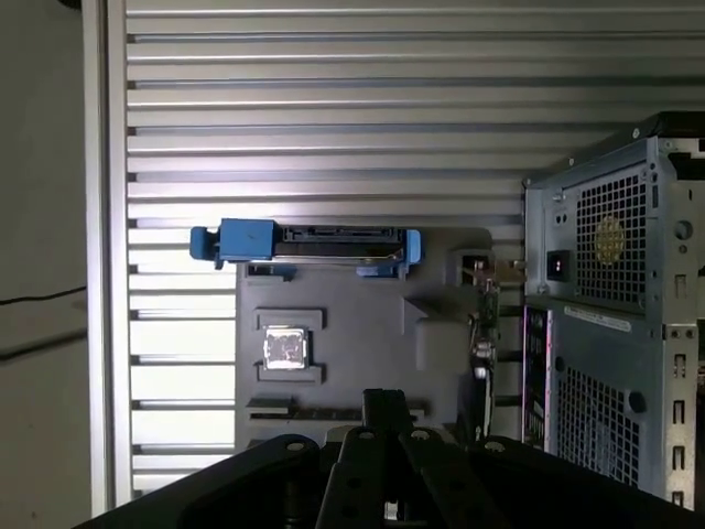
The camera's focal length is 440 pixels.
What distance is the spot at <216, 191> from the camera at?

approx. 37.4 cm

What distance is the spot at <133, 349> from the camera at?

approx. 37.5 cm

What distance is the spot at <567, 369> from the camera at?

approx. 29.5 cm

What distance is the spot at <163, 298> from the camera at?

approx. 37.5 cm

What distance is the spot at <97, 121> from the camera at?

approx. 37.0 cm

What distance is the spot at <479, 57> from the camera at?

approx. 37.2 cm

